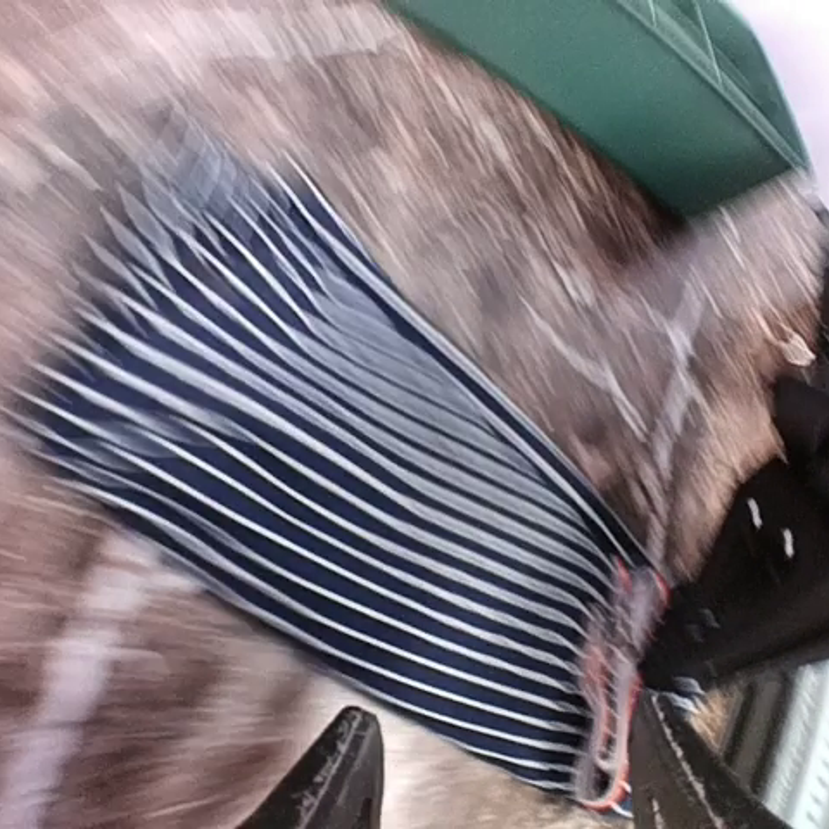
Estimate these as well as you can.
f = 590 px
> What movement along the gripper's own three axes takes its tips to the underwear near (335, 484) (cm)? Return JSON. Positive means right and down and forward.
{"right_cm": -4.7, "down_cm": -0.4, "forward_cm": 7.7}
